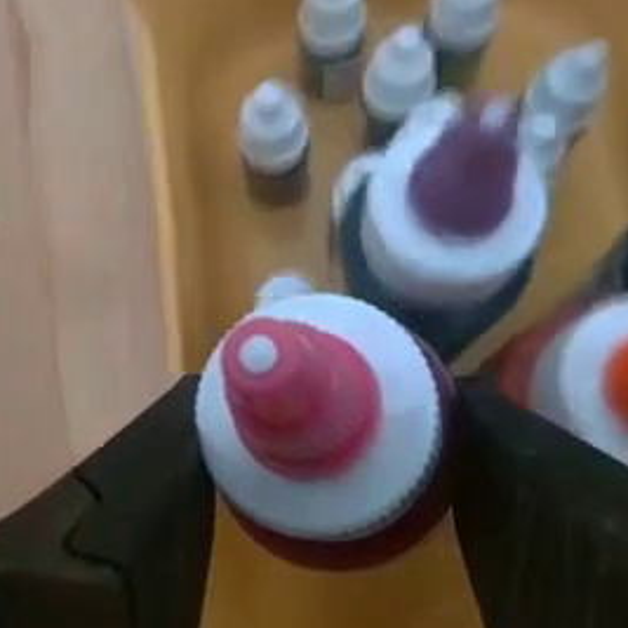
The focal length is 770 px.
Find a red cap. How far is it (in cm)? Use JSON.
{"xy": [297, 377], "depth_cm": 7.5}
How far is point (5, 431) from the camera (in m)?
0.209
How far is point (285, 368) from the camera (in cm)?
7.4
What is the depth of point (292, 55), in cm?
22.2
